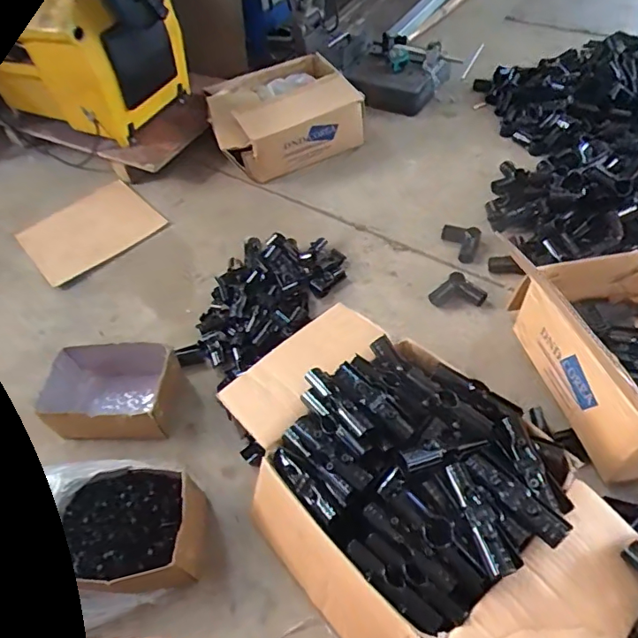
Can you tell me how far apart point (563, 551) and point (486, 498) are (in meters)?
0.106

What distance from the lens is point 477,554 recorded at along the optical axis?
22.36 inches

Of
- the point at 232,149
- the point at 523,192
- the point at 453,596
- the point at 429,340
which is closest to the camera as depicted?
the point at 453,596

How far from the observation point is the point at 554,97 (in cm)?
129.3

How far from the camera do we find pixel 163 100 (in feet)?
4.805

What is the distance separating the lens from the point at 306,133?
1273 millimetres

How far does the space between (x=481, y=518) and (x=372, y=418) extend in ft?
0.580

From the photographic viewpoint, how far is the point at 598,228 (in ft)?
3.296

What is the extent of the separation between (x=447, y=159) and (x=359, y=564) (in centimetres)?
100.9

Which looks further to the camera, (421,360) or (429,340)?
(429,340)

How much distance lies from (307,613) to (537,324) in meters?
0.564

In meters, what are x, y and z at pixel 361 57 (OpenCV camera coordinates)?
(0.134, -0.814, 1.586)

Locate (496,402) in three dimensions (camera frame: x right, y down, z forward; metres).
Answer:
(0.243, 0.115, 0.698)

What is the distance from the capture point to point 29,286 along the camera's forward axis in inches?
46.80

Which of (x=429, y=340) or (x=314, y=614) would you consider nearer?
(x=314, y=614)

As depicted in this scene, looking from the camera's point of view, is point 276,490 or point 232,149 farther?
point 232,149

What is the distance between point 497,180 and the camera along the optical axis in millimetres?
1201

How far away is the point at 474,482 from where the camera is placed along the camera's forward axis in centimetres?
62.5

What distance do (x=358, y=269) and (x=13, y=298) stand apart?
2.542 feet

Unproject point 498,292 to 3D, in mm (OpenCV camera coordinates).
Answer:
(359, -54, 1016)

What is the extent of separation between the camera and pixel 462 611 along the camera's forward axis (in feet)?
1.859

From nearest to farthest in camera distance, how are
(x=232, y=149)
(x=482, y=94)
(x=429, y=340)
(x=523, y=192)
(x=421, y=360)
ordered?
(x=421, y=360), (x=429, y=340), (x=523, y=192), (x=232, y=149), (x=482, y=94)

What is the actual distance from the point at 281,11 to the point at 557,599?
178.3 cm
